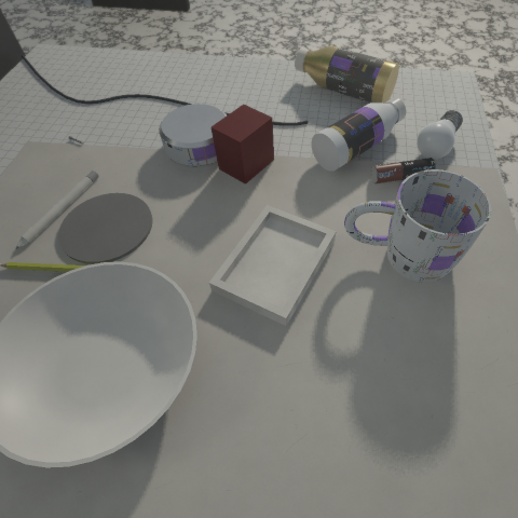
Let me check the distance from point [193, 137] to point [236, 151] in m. 0.07
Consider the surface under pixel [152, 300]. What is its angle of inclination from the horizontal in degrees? 38
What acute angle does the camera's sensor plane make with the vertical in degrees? 54
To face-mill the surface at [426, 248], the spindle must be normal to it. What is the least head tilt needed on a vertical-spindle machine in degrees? 88
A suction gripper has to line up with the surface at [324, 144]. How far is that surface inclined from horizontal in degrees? 90
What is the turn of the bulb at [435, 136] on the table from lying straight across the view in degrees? 51
